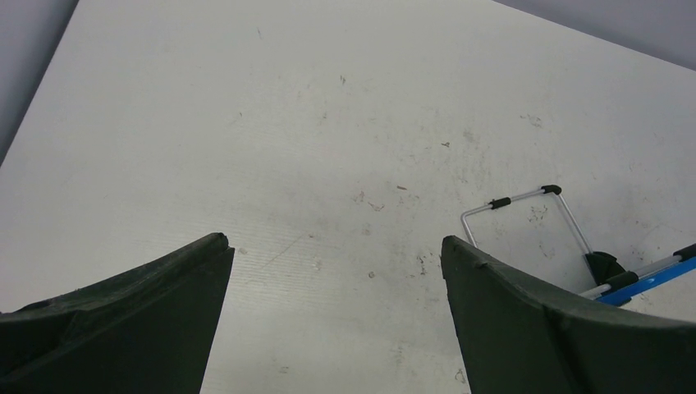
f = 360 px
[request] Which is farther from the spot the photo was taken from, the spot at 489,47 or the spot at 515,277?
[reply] the spot at 489,47
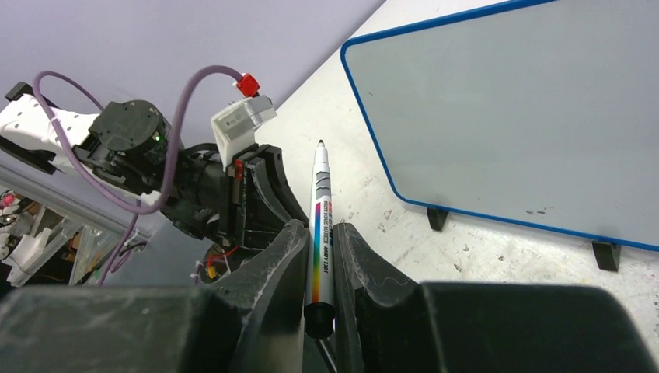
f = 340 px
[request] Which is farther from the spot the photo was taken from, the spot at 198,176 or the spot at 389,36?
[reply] the spot at 198,176
